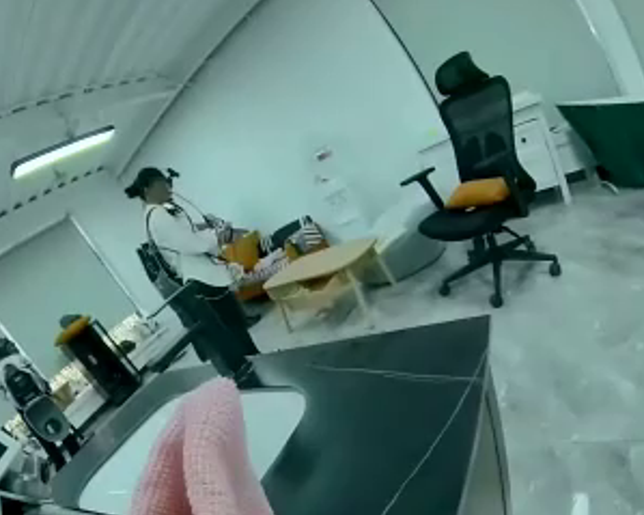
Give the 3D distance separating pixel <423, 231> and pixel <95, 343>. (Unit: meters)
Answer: Looks like 3.523 m.
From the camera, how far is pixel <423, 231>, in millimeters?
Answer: It's 1978 mm away.
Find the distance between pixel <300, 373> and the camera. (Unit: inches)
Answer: Depth: 17.1 in.
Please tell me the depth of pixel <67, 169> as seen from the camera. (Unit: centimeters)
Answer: Estimated at 350.4 cm.
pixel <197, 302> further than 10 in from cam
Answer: Yes
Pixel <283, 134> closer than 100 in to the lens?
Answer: No
